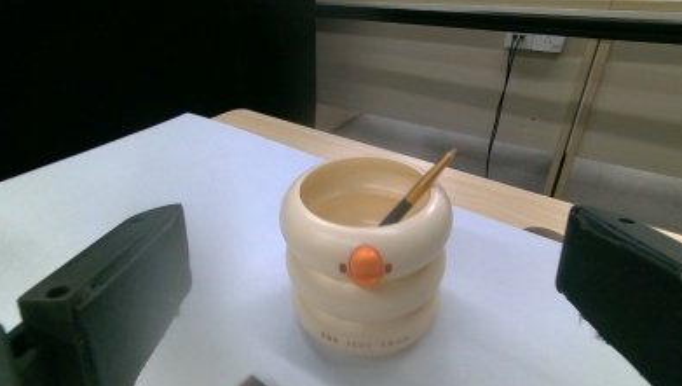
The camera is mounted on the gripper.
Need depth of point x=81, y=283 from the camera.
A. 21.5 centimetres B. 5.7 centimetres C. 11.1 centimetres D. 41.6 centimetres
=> B. 5.7 centimetres
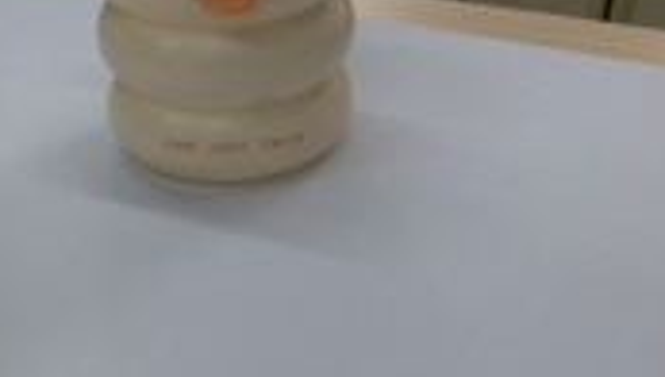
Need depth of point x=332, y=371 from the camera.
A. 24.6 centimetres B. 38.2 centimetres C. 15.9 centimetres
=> A. 24.6 centimetres
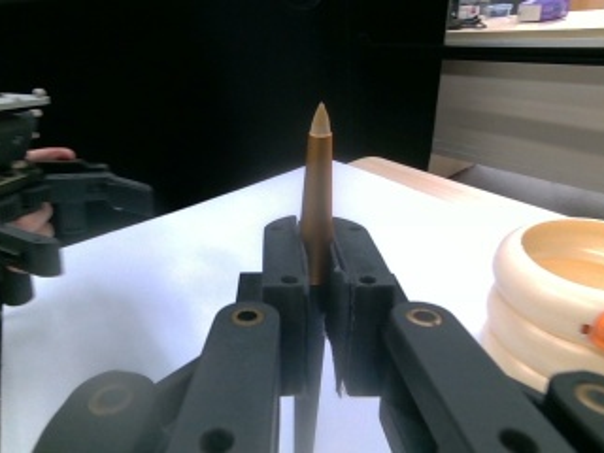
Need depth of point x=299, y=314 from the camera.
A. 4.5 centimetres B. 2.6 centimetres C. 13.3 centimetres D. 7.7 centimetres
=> D. 7.7 centimetres
